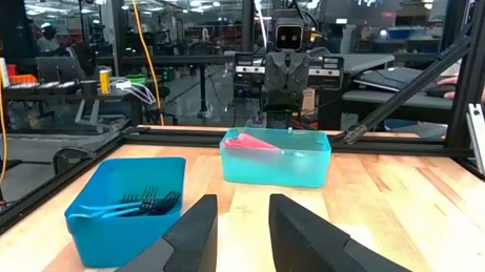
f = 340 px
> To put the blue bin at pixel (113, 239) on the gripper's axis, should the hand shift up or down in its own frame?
Down.
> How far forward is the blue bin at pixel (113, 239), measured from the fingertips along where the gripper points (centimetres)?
21.2 cm forward.
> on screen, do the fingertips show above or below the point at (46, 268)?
Above.
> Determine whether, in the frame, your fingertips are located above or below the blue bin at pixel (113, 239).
Above.
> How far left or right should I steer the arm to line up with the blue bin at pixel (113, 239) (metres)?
0.115 m to the left.
